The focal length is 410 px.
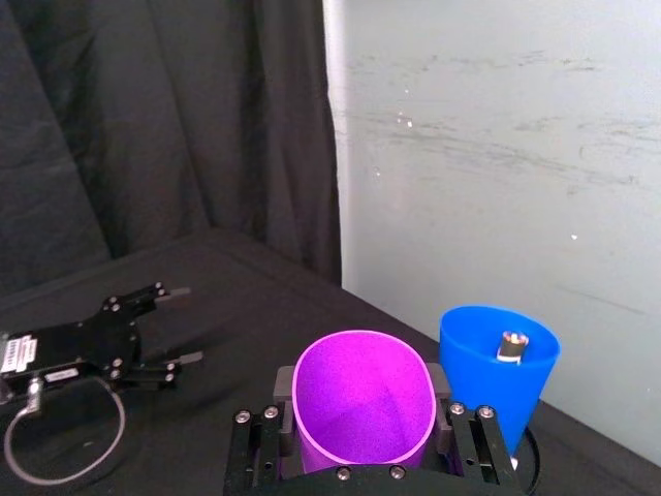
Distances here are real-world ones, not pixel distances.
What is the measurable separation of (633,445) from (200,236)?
2.781ft

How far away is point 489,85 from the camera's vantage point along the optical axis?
62.5 centimetres

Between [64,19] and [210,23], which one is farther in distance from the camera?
[210,23]

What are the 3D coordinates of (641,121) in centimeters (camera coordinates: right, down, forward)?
(38.5, -15.7, 49.7)

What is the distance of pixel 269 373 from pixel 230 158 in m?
0.504

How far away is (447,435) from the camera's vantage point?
0.139m

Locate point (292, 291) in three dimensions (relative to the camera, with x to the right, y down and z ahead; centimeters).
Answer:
(-5.5, 6.5, 61.5)

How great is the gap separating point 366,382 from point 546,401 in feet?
2.407

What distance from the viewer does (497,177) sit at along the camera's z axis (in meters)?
0.669

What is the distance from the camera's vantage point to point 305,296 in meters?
0.604

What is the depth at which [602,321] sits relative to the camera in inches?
24.34

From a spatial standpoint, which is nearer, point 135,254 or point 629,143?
point 629,143

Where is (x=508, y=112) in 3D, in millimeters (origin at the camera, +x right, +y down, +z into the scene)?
(273, -208, 617)

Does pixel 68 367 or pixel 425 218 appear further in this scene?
pixel 425 218

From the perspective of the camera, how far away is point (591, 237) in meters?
0.589

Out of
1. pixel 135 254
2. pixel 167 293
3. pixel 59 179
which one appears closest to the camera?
pixel 167 293

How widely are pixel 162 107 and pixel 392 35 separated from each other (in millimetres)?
431

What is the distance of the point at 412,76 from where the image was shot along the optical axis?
72.5cm

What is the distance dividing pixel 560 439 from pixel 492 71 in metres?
0.511

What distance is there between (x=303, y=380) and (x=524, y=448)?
6.91 inches

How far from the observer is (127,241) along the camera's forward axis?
0.772m

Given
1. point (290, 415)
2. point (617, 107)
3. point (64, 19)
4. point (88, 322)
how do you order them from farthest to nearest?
point (64, 19) > point (617, 107) > point (88, 322) > point (290, 415)

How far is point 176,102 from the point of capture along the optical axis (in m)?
0.729
